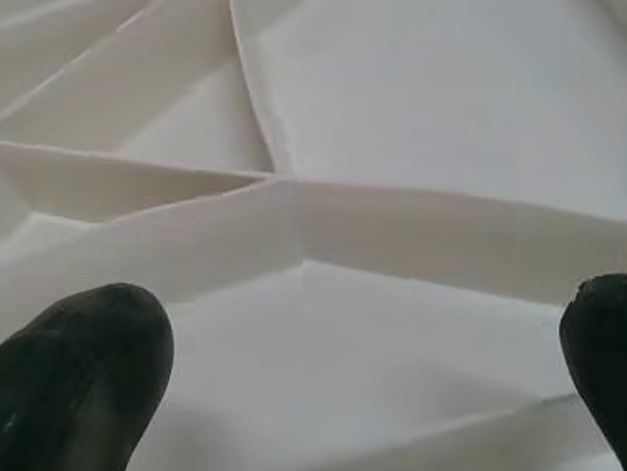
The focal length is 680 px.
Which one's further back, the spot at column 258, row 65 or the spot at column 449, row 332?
spot at column 258, row 65
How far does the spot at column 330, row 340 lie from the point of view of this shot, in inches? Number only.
5.6
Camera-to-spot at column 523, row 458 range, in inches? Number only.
4.6
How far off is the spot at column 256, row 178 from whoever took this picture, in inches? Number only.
6.2
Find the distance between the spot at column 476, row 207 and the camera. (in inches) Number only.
5.6
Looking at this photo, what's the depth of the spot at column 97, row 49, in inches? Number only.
7.8
